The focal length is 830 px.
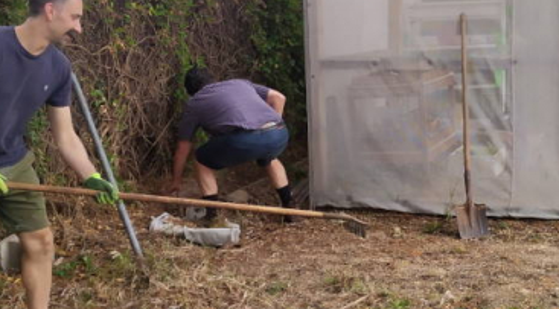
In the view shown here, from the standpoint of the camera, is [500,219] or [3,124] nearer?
[3,124]

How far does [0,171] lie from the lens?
13.0 feet

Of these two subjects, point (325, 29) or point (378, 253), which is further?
point (325, 29)

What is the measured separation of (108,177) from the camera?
5.41 metres

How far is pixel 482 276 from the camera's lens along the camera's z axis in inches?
200

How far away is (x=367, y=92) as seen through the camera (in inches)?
269

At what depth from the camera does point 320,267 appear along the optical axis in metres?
5.36

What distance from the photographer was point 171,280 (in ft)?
16.1

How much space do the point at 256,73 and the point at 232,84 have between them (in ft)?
7.27

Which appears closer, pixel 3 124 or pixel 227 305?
pixel 3 124

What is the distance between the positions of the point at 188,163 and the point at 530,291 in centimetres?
389

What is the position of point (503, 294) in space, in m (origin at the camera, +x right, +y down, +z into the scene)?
(1.28, 0.81, 4.70)

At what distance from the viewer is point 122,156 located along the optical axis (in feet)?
21.9

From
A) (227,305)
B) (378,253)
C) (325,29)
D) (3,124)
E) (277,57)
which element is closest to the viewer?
(3,124)

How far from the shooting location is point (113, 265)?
5373 millimetres

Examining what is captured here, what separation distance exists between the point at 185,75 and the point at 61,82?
3063mm

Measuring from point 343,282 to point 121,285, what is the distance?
1.34 metres

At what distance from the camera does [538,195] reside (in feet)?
21.3

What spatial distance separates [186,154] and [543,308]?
2.98 m

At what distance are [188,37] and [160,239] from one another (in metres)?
2.15

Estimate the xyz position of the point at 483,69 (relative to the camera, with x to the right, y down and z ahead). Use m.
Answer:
(1.61, -0.67, 6.45)

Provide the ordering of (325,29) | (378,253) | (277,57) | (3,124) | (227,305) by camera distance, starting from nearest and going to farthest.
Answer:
(3,124) → (227,305) → (378,253) → (325,29) → (277,57)

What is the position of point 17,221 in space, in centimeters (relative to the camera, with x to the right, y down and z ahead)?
(-124, 32, 406)
